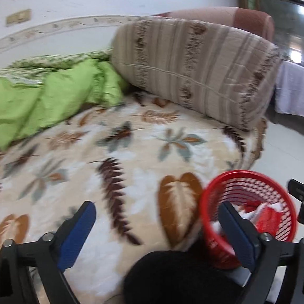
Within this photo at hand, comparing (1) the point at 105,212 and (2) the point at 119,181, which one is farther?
(2) the point at 119,181

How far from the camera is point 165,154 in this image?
1.300 feet

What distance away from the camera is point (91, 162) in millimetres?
393

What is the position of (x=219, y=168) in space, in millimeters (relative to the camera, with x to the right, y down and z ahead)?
(162, 38, 362)

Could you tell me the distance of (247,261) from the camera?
5.7cm

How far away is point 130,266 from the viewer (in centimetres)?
19.9

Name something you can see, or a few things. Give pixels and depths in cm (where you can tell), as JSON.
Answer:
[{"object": "plush leaf-print blanket", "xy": [95, 161], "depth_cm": 39.4}, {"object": "red basket", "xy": [250, 214], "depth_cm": 26.9}, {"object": "crumpled green quilt", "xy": [21, 106]}]

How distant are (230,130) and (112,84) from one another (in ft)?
1.846

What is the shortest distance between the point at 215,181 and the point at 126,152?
233 millimetres

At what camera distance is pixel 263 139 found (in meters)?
0.603

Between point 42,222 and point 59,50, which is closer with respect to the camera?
point 42,222

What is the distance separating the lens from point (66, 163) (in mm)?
394

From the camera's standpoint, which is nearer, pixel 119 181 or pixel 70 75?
pixel 119 181

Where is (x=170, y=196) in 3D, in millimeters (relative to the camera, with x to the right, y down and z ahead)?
(36, 83, 297)

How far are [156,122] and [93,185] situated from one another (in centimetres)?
32.3

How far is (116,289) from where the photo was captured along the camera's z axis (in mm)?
174

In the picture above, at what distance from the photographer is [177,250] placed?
24.1 centimetres

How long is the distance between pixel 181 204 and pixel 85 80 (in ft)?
2.315
